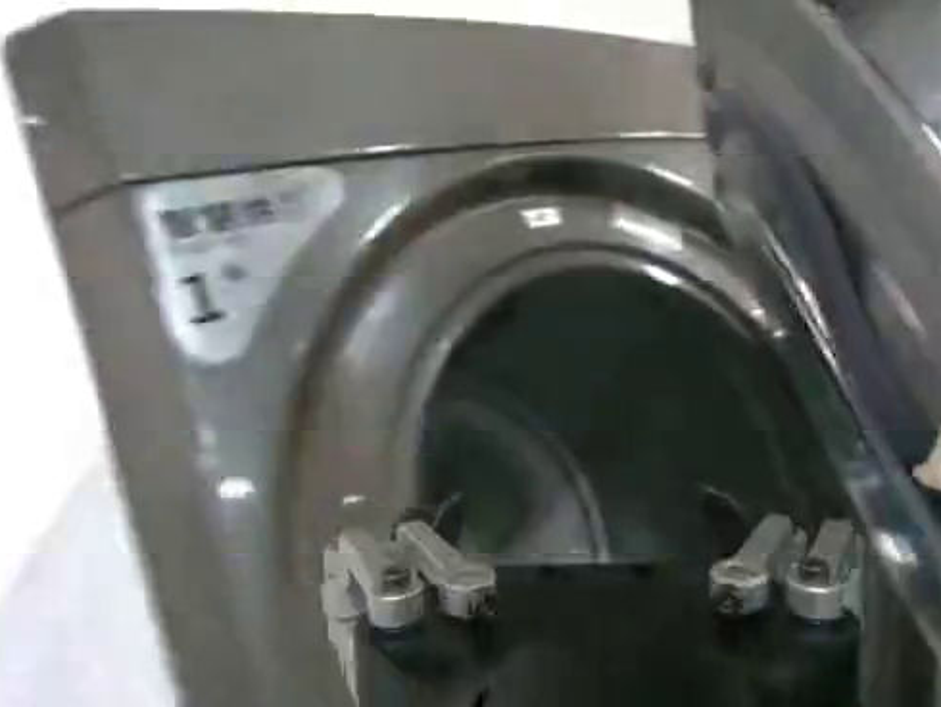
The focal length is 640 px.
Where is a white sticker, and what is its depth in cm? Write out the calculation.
Location: (233, 223)
Opposite edges: (238, 176), (256, 327)
Apparent span = √((256 - 238)² + (327 - 176)²) = 152 px
Real span ≈ 9.8 cm
Depth = focal length · real span / apparent span = 640 · 9.8 / 152 = 41.3 cm
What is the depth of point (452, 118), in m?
0.512
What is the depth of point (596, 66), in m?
0.653
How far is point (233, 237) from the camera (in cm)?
38.7
